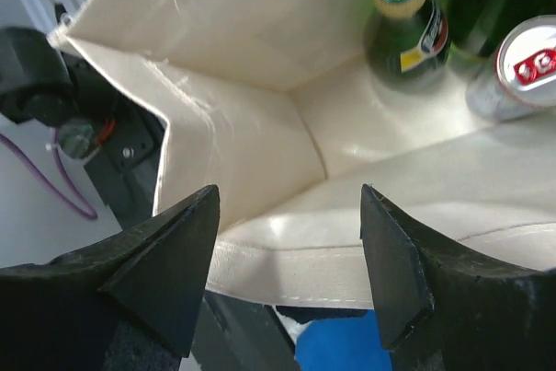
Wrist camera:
Estimate the straight-line distance from the gripper tips to the can located at (538, 63).
16.9 centimeters

Estimate the straight-line distance from the gripper tips to the bottle located at (401, 13).
11.2 centimeters

